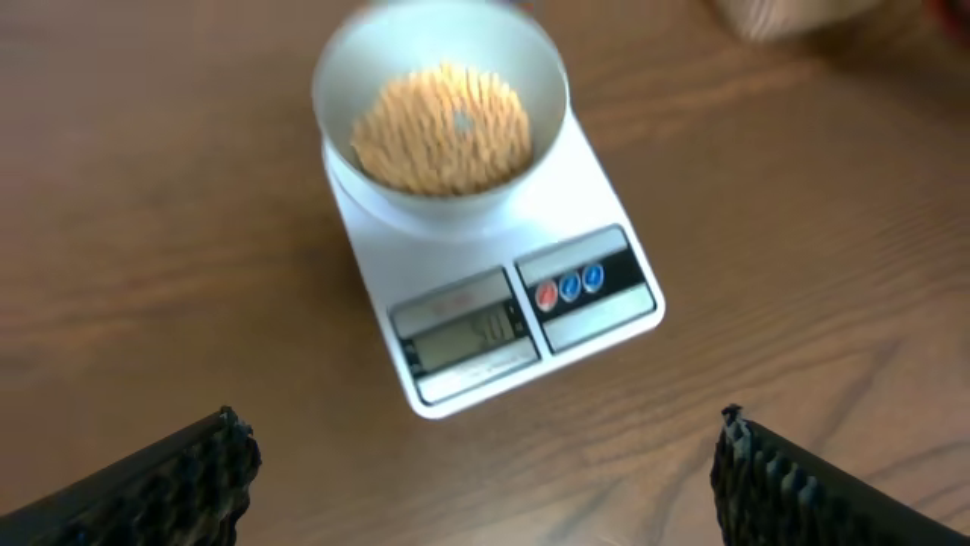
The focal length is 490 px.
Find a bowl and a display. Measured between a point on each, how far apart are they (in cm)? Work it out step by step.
Bowl: at (405, 35), depth ≈ 25.6 cm
Display: at (479, 331), depth ≈ 26.5 cm
Offset across the image ≈ 16.0 cm
Depth offset = 26.5 − 25.6 = 0.9 cm
Straight-line distance = √(offset across the image² + depth offset²) = √(16.0² + 0.9²) = 16.0 cm
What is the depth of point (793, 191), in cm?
32.3
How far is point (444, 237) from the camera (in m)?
0.27
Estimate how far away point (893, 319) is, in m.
0.30
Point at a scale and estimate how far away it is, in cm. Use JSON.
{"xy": [510, 282], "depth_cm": 27.3}
